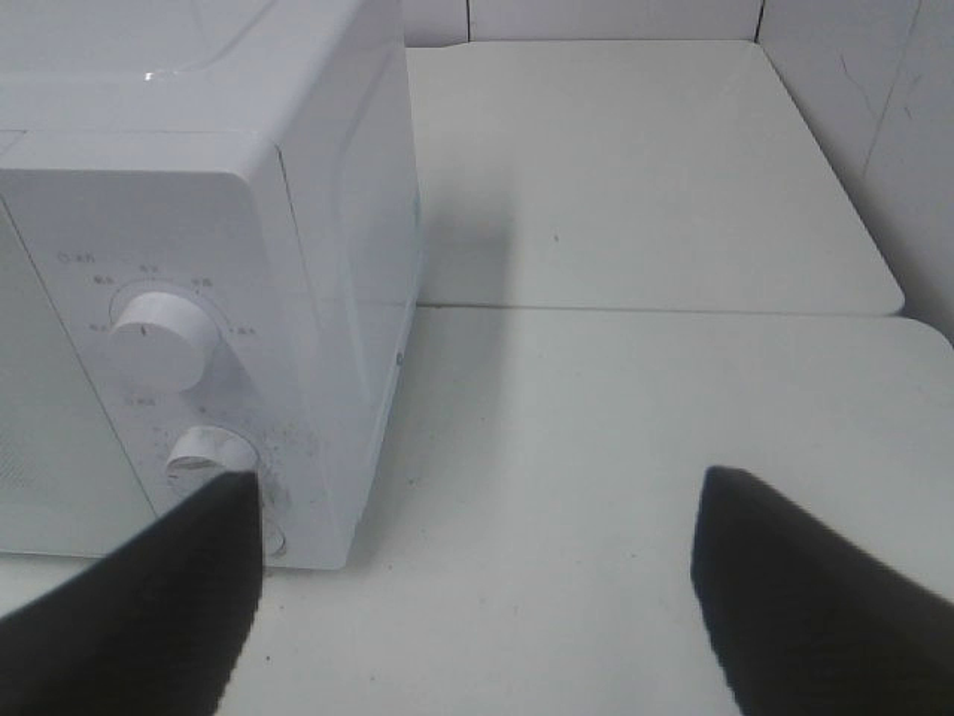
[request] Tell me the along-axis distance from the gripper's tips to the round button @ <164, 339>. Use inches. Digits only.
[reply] 6.5
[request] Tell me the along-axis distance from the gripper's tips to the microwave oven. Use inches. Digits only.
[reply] 6.5
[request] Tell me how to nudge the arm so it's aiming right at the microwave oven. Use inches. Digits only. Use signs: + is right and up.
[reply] [-3.6, +0.7]
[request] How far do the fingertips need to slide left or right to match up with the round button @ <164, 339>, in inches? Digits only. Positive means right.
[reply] -4.5
